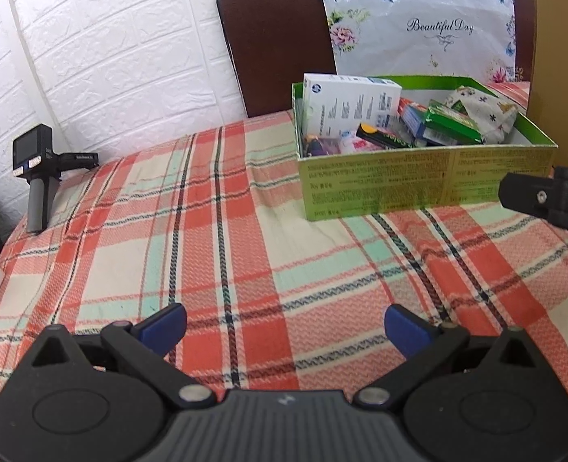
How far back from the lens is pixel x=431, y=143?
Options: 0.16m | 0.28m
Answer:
0.28m
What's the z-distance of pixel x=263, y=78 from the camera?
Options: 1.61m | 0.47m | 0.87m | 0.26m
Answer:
0.47m
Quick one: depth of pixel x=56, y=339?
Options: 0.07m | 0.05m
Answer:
0.07m
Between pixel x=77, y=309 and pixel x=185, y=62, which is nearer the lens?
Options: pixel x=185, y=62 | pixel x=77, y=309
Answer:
pixel x=77, y=309
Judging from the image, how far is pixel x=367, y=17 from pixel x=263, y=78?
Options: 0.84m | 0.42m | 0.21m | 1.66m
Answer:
0.21m
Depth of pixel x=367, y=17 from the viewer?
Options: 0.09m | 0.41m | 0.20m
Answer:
0.41m
